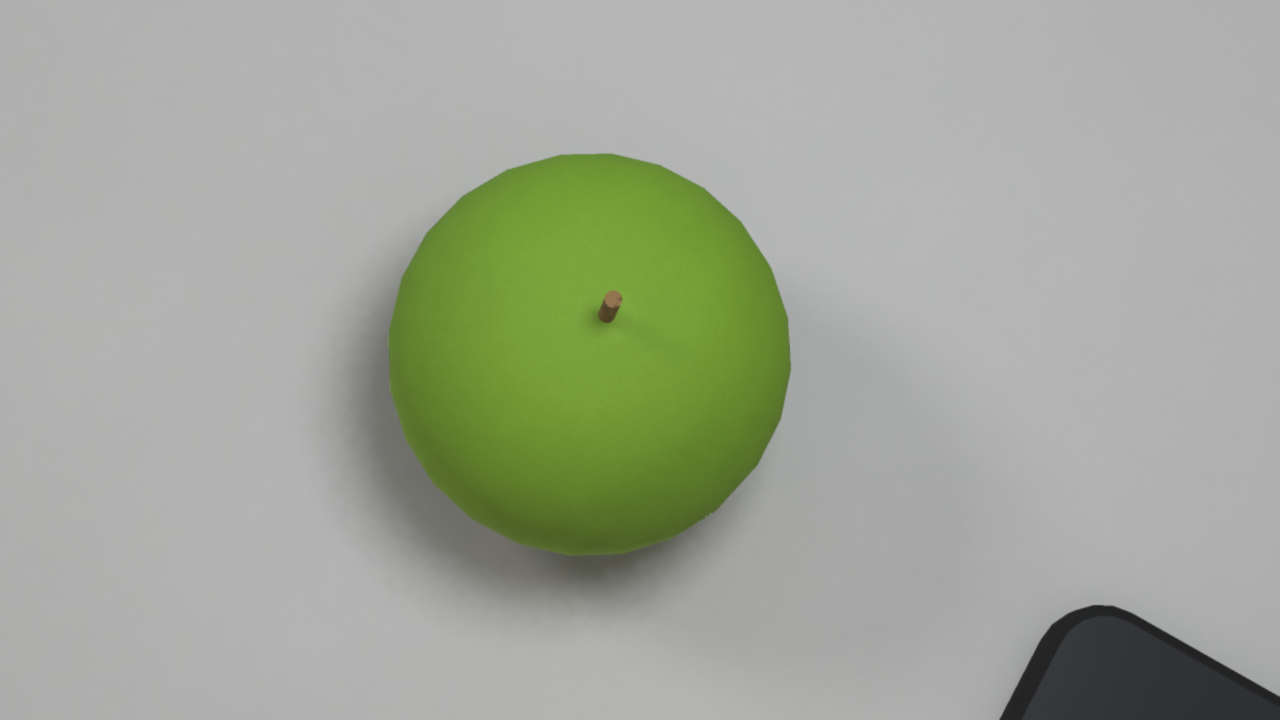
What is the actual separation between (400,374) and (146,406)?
0.055m

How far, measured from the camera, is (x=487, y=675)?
1.464 feet

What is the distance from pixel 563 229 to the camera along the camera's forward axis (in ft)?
1.331

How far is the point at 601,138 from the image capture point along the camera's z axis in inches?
18.35

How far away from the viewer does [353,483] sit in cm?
45.0

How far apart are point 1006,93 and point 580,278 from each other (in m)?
0.107

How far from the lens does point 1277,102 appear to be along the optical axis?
480 millimetres

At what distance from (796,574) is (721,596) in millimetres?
13

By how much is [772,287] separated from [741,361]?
0.017 metres

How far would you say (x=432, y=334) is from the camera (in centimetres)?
40.9

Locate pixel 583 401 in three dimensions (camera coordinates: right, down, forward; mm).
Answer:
(-8, 6, 400)

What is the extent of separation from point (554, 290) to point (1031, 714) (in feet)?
0.360

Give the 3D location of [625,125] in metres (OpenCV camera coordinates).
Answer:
(-0.002, -0.039, 0.467)

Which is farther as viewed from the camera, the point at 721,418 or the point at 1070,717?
the point at 1070,717

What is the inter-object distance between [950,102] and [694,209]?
77 mm

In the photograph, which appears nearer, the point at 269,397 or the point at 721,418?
the point at 721,418

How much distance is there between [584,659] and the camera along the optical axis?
0.448m

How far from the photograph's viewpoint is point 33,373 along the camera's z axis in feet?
1.470

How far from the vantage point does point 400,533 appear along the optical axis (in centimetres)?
44.9

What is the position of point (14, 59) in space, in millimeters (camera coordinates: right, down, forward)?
(-103, -49, 458)
